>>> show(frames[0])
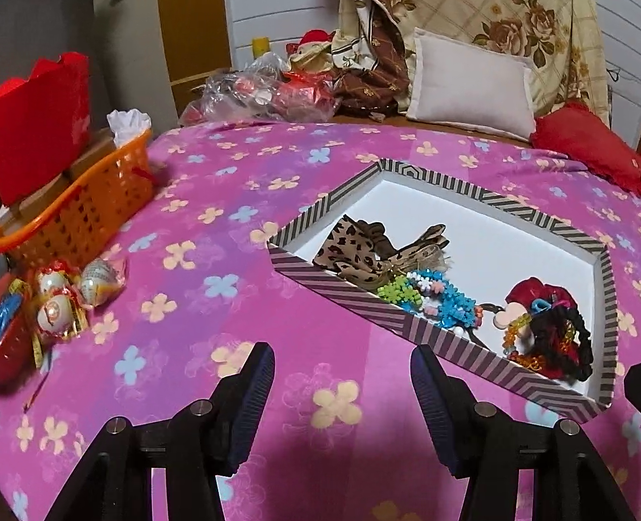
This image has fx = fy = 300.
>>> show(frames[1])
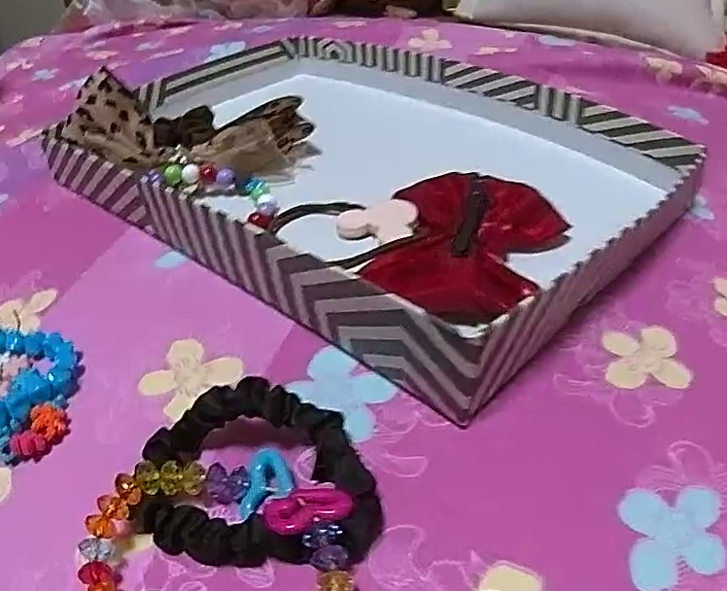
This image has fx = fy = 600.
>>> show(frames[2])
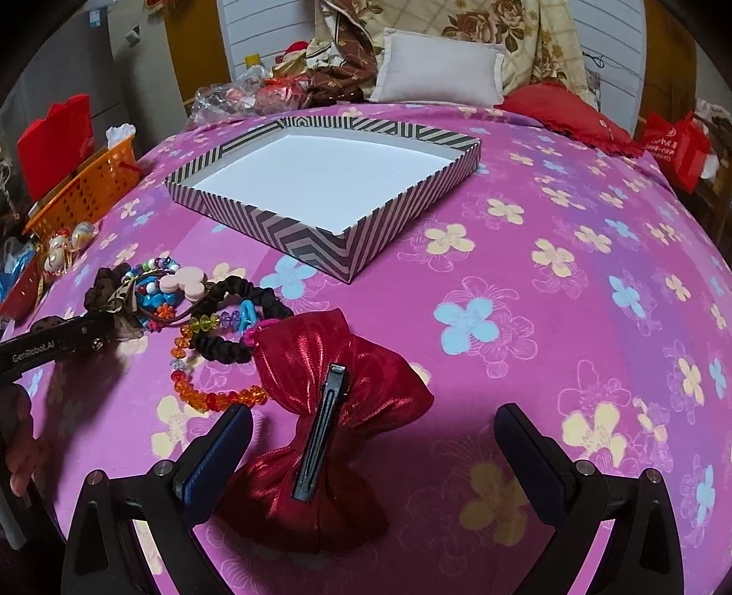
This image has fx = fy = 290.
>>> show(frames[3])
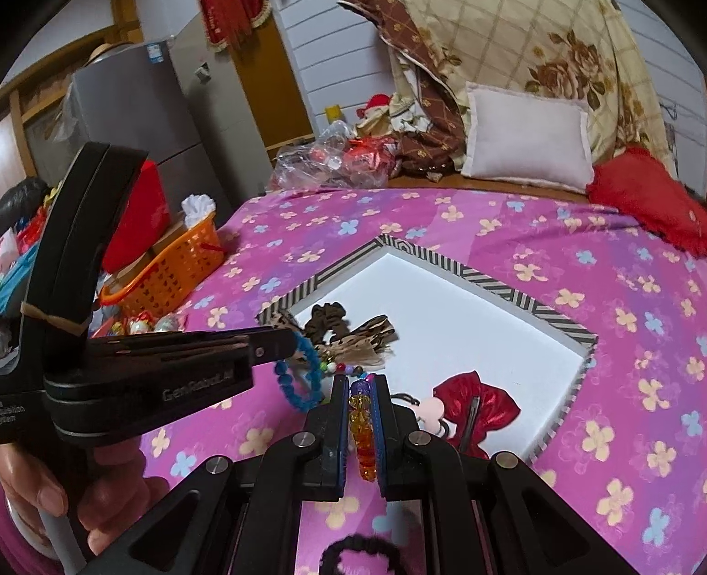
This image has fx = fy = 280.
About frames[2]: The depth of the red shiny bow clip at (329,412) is 99 millimeters.
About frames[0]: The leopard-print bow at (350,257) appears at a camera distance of 240 millimeters.
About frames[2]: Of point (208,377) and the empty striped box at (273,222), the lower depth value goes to point (208,377).
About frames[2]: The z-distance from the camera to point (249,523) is 77 millimeters.
